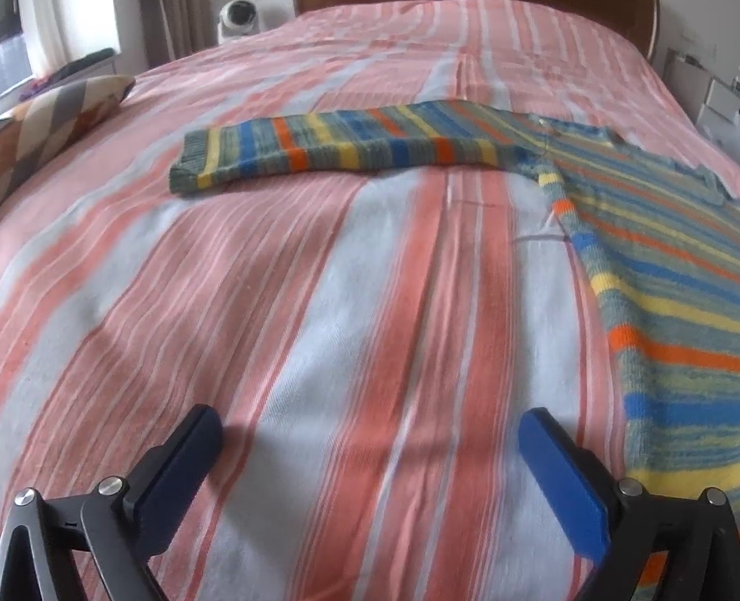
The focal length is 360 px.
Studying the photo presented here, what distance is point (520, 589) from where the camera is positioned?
6.7cm

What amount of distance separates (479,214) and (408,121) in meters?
0.121

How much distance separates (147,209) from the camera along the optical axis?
173 mm

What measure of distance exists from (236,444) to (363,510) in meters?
0.041

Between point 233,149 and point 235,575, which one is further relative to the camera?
point 233,149

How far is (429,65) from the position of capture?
46.8cm

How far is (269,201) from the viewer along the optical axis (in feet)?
0.576

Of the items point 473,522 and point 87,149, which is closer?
point 473,522

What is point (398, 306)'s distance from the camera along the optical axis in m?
0.132

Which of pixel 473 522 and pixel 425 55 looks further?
pixel 425 55

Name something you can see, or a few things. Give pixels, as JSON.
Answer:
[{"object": "striped knit sweater", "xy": [718, 286]}, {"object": "patterned cushion", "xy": [43, 123]}]

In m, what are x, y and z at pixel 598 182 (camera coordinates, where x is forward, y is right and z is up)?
(0.218, 0.171, 0.089)

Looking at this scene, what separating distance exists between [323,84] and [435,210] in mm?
277

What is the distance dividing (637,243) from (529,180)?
8.0 cm

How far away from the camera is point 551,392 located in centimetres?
10.8

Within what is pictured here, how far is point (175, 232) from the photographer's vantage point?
0.517 feet

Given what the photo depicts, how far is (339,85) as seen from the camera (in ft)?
1.137

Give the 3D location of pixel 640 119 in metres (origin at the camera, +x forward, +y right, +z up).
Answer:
(0.464, 0.511, 0.346)
